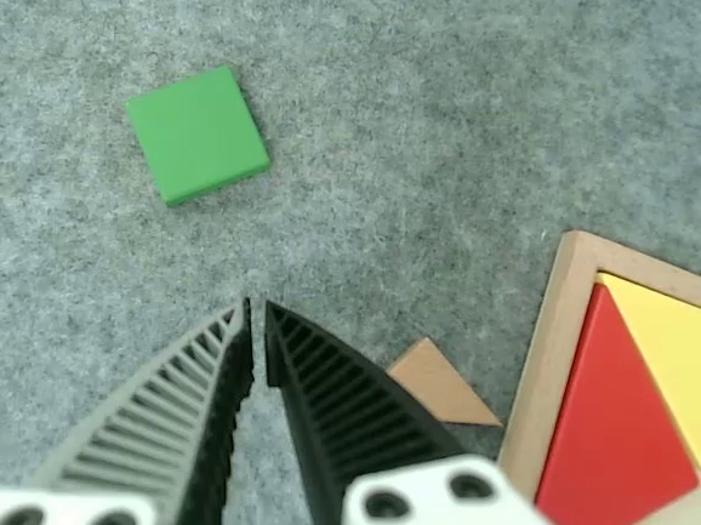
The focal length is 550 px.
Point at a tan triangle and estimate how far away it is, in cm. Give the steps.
Position in the image: (440, 382)
Opposite edges: (405, 352), (467, 424)
Apparent span = √((467 - 405)² + (424 - 352)²) = 95 px
Real span ≈ 2.9 cm
Depth = focal length · real span / apparent span = 550 · 2.9 / 95 = 16.8 cm
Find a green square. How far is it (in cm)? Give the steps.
Position in the image: (194, 133)
Opposite edges: (144, 155), (250, 113)
Apparent span = √((250 - 144)² + (155 - 113)²) = 114 px
Real span ≈ 3.6 cm
Depth = focal length · real span / apparent span = 550 · 3.6 / 114 = 17.4 cm
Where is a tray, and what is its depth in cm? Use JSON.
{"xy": [546, 361], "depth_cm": 16.6}
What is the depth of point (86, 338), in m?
0.168
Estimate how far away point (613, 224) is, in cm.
18.3
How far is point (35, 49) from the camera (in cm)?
18.4
